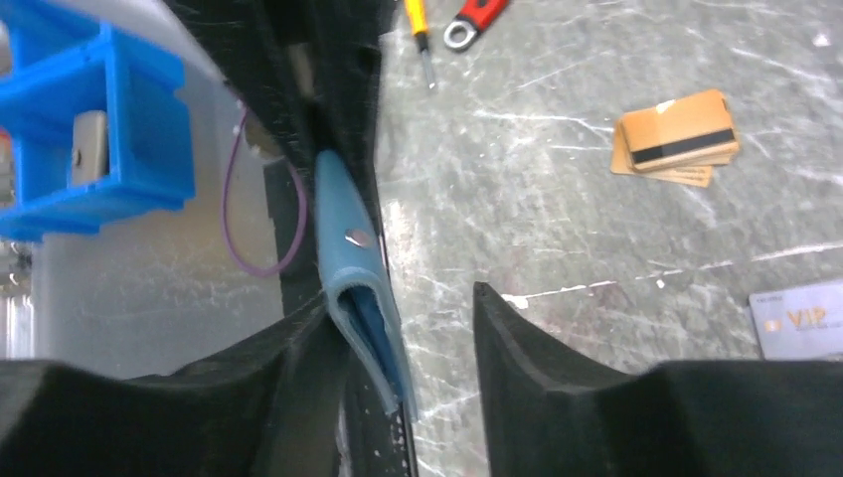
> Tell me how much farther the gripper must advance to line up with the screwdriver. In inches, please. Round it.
roughly 16 in
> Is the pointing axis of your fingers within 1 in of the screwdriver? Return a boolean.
false
